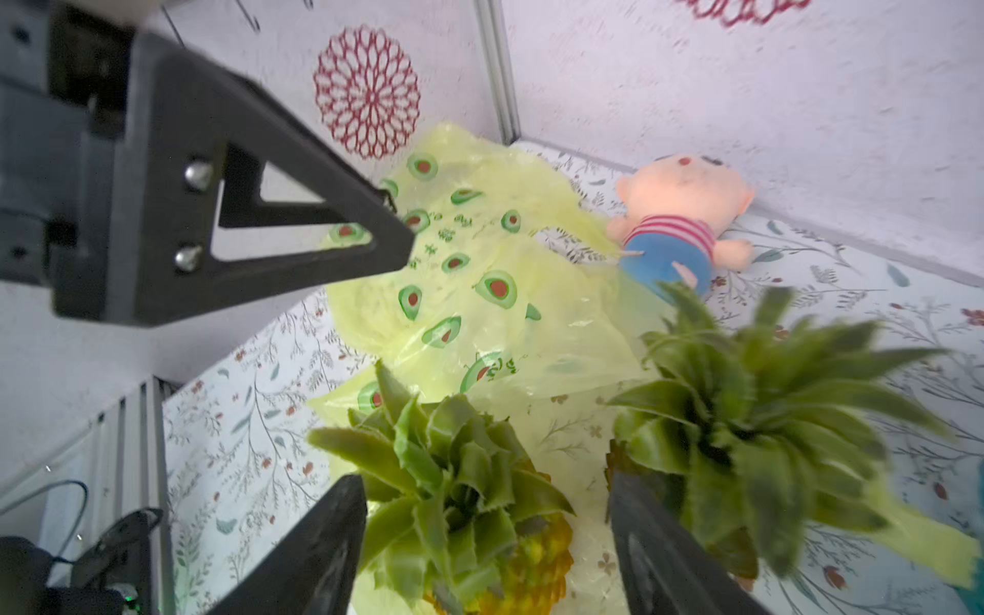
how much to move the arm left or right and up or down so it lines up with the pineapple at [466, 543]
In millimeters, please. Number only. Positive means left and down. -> (9, 49)
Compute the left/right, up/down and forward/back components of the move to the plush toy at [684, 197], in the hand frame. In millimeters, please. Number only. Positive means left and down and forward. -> (-195, -21, 291)
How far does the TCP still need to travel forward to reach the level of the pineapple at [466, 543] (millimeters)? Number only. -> 17
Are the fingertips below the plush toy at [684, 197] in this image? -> yes
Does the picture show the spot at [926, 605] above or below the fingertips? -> below
